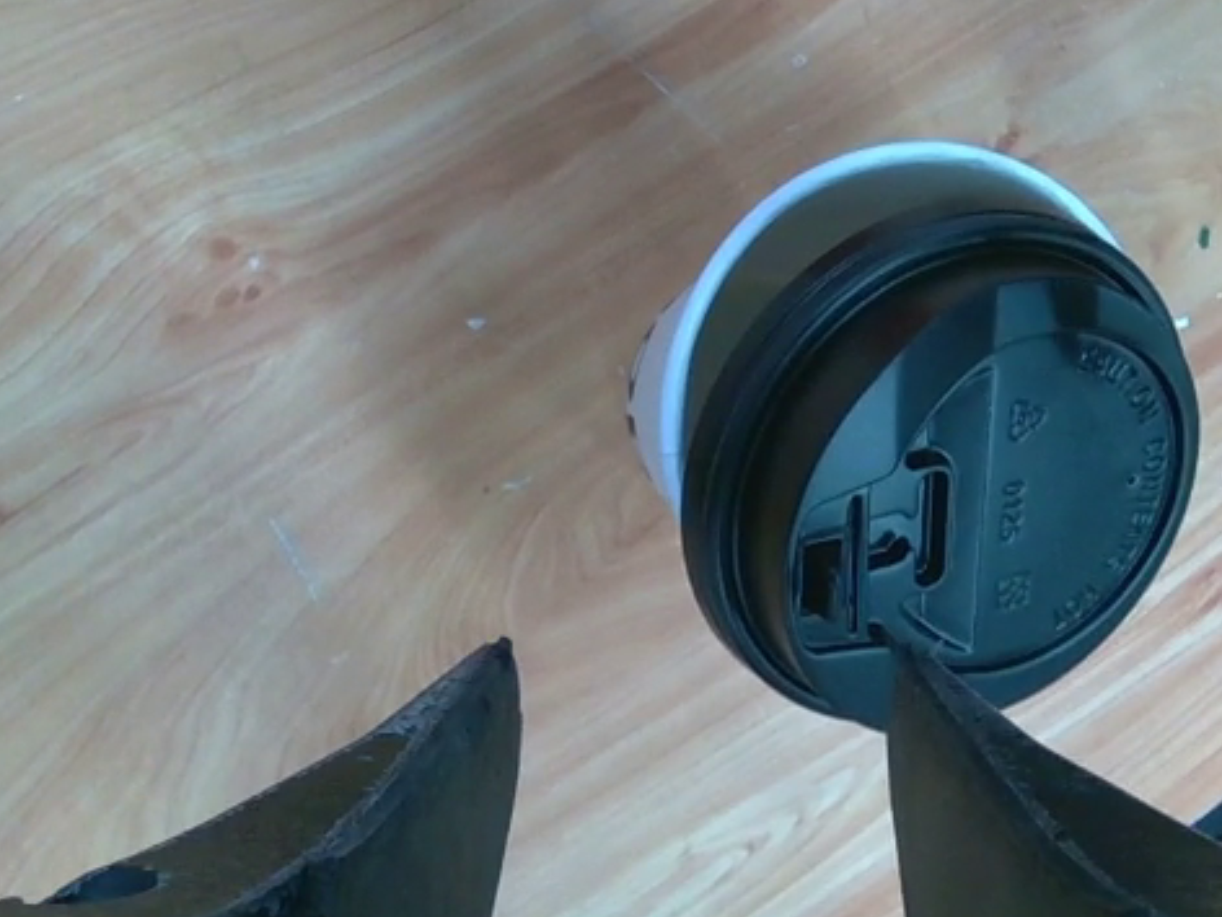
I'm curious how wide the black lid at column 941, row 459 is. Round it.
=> 9 centimetres.
